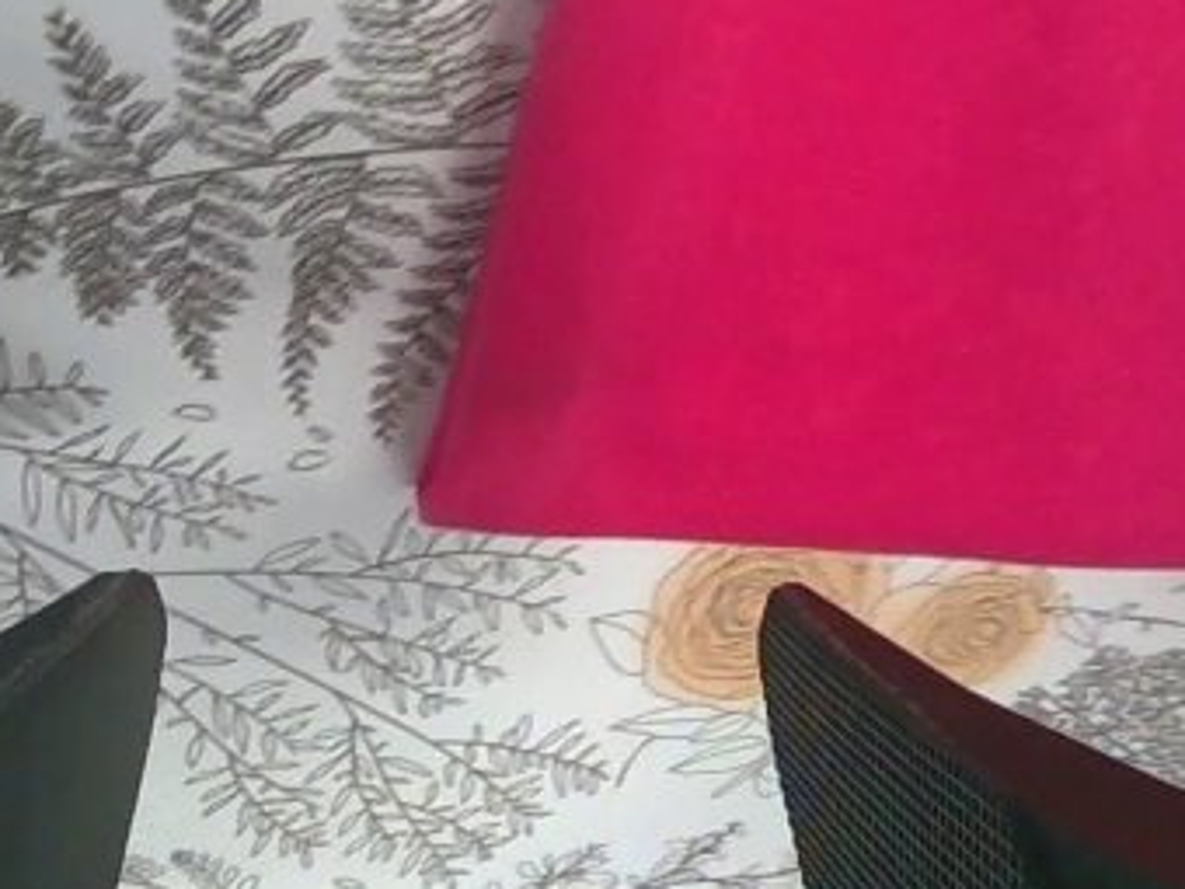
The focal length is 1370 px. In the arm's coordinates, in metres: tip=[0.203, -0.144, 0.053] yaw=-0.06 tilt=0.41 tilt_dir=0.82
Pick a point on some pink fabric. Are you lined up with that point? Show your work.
Pink fabric: pixel (1057, 155)
Going straight down, the gripper lands at: (372, 431)
Offset right in the picture ≈ 0.086 m
Offset up in the picture ≈ 0.036 m
Picture right, in the arm's axes = (cos(yaw), sin(yaw)) = (cos(-0.06), sin(-0.06)) = (0.998, -0.060)
Picture up, in the arm's axes = (-sin(yaw), cos(yaw)) = (0.060, 0.998)
Move = offset right * picture right + offset up * picture up = 0.086 * (0.998, -0.060) + 0.036 * (0.060, 0.998) = (0.088, 0.031) m
Target = tip + move = (0.203, -0.144) + (0.088, 0.031) = (0.291, -0.113) m
Distance to move = sqrt(0.088^2 + 0.031^2) = 0.093 m
Lined up (within 0.02 m)? 0.093 >= 0.02, so no
